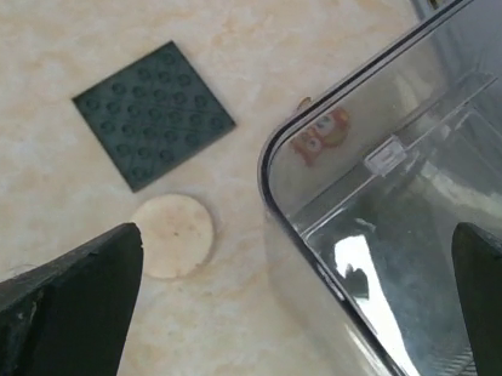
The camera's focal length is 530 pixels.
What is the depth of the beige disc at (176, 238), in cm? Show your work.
Actual size ~ 8.3 cm
Opposite edges: (167, 196), (184, 275)
Apparent size = sqrt((184 - 167)**2 + (275 - 196)**2) = 81 px
Distance from the camera = focal length * actual size / apparent size = 530 * 8.3 / 81 = 54.3 cm
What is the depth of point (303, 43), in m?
0.62
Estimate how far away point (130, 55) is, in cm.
59.5
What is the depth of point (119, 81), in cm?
57.5
